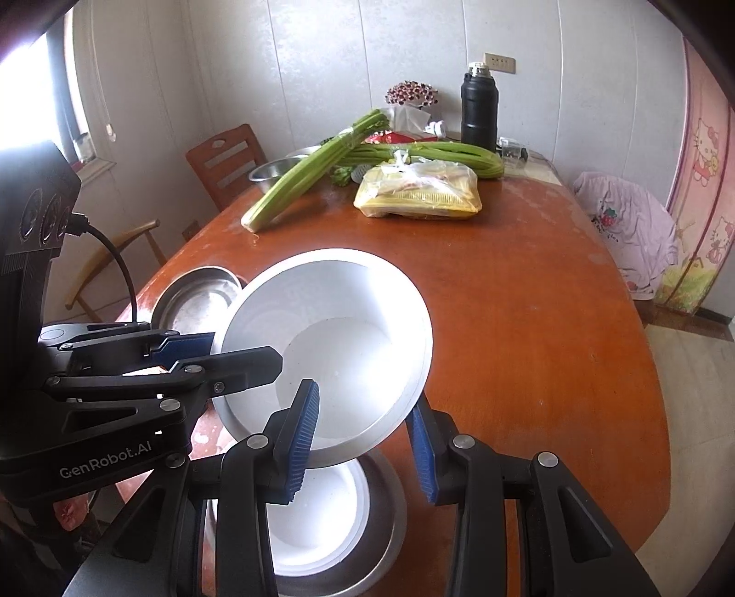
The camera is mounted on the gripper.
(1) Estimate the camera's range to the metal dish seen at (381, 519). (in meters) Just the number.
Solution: 0.144
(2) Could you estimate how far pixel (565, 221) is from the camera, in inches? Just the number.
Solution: 17.2
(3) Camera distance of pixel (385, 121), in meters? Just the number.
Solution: 0.546
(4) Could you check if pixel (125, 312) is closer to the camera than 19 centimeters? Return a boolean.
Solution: false
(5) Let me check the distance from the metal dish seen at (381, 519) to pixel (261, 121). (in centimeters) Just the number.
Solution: 149.9
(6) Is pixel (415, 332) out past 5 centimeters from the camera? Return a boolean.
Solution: true
